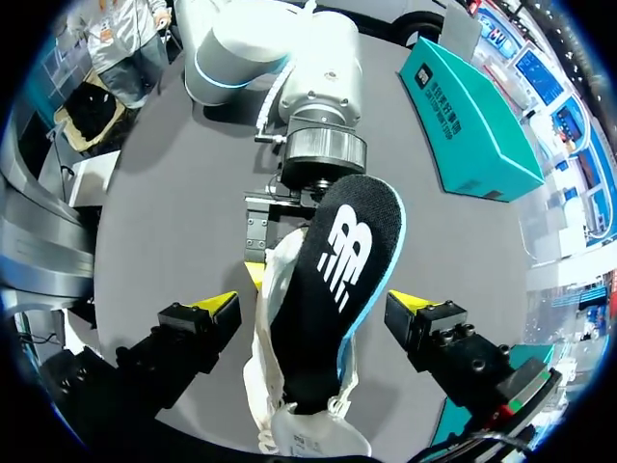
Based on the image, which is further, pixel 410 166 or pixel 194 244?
pixel 410 166

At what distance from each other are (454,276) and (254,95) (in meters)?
0.477

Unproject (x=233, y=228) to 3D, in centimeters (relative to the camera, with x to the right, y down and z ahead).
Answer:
(-10.1, 0.7, 24.6)

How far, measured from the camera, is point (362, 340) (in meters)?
0.230

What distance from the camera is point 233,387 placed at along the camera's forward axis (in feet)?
0.607

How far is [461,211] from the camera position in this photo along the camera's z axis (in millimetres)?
315

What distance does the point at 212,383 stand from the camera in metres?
0.181

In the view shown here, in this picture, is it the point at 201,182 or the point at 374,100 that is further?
the point at 374,100

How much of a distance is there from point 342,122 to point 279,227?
0.482 ft

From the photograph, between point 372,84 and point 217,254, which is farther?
point 372,84

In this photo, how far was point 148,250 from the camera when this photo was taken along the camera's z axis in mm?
215

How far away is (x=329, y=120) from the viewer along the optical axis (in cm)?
18.7

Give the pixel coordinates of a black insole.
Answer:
[342, 259]

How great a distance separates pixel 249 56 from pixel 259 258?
0.715ft

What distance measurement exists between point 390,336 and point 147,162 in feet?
1.518

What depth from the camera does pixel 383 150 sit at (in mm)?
319

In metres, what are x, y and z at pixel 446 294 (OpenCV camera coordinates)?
(0.217, 0.117, 0.265)

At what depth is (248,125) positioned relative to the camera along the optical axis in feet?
0.956
